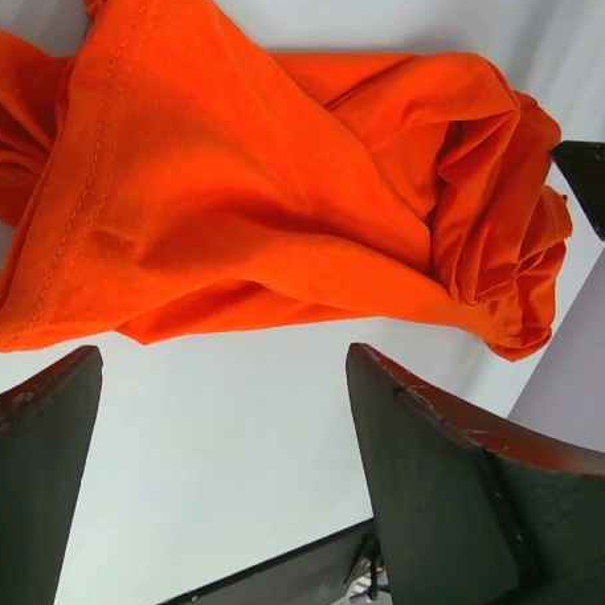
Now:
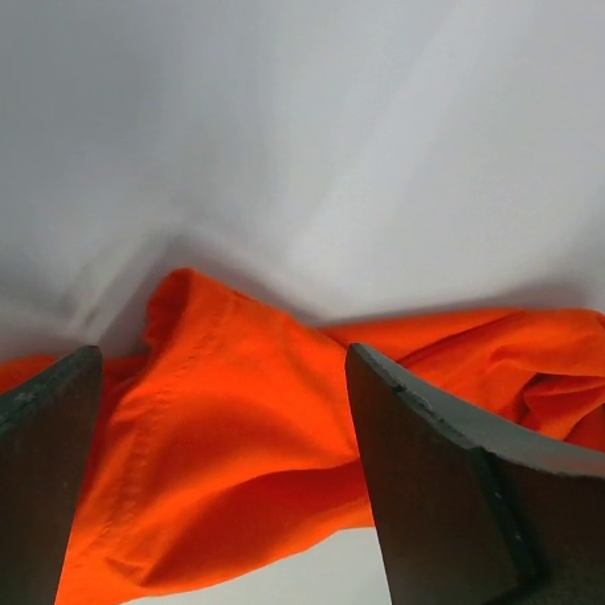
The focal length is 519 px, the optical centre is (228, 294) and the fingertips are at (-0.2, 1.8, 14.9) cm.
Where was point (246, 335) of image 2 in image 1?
[186, 2]
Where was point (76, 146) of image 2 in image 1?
out of view
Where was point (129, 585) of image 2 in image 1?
[125, 265]
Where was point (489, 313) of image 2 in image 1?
[393, 56]
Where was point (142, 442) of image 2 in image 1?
[106, 105]
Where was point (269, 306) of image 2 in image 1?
out of view
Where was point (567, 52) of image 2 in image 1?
out of view
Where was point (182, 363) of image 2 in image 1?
[130, 19]
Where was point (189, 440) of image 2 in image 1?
[152, 117]
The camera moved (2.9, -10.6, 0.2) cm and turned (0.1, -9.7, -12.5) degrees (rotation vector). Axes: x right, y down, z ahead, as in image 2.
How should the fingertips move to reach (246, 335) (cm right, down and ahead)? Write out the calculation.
Same point in image 1: (186, 2)
Lens distortion: small
Corrected for the turn = (186, 2) rotated by (-0.1, 9.7, 12.5) degrees = (338, 7)
Disparity in y = 7 - 335 = -328 px
Pixels from centre = 7 - 294 = -287 px
Depth = (focal length * move down - pixels from centre * move ahead) / disparity = (519 * (-10.6) - (-287) * 0.2) / (-328) = (-5501.4 - (-57.4)) / (-328) = -5444 / (-328) = 16.6 cm
Right of the camera = (x - centre x) * depth / focal length = (246 - 228) * 16.6 / 519 = 0.6 cm
Down from the camera = (y - centre y) * depth / focal length = (335 - 294) * 16.6 / 519 = 1.3 cm
Offset = (right, down, depth) - fingertips = (0.6, 1.3, 16.6) - (-0.2, 1.8, 14.9) = (0.8, -0.5, 1.7) cm
Between the fingers? maybe
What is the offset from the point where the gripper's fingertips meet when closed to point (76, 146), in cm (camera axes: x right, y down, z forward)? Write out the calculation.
Same point in image 1: out of view, so can't triangulate
Depth by eye ≈ 13.3 cm
Right of the camera = (x - centre x) * depth / focal length = (76 - 228) * 13.3 / 519 = -3.9 cm
Down from the camera = (y - centre y) * depth / focal length = (146 - 294) * 13.3 / 519 = -3.8 cm
Offset = (right, down, depth) - fingertips = (-3.9, -3.8, 13.3) - (-0.2, 1.8, 14.9) = (-3.7, -5.6, -1.6) cm
Between the fingers? no
